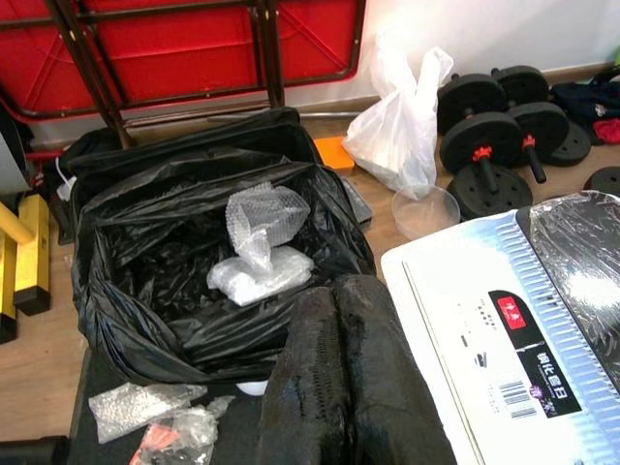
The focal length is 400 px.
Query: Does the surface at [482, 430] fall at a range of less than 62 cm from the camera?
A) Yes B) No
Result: A
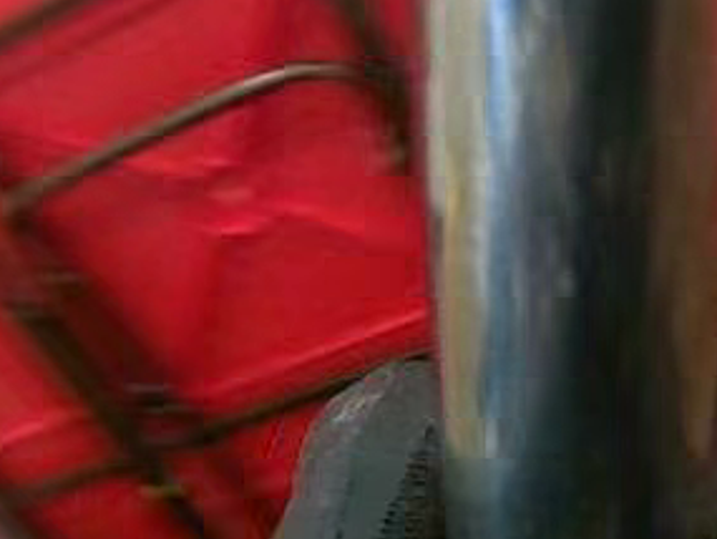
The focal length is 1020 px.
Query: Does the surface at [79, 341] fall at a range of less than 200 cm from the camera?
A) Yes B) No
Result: A
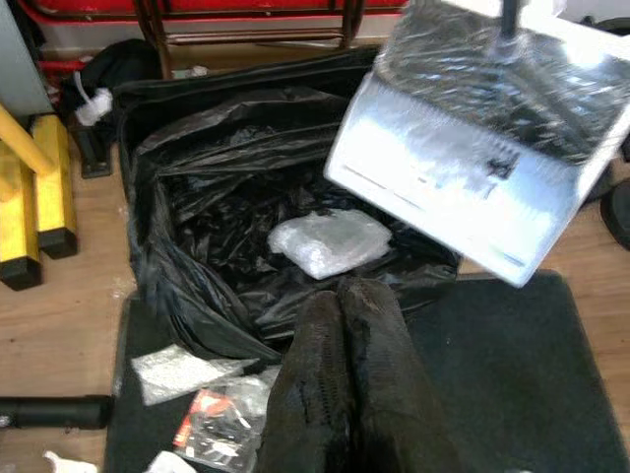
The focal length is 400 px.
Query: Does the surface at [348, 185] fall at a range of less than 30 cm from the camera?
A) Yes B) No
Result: B
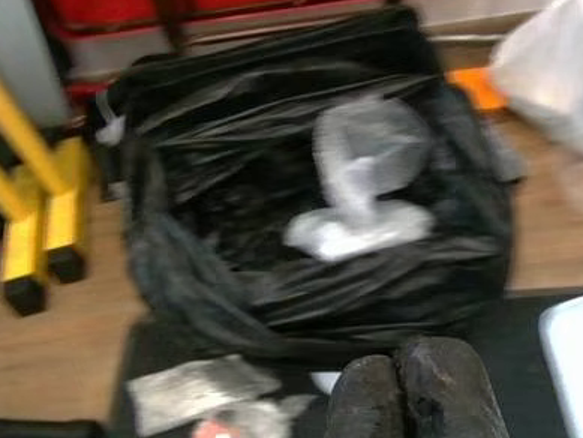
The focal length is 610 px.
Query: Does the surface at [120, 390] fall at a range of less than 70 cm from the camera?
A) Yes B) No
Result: B
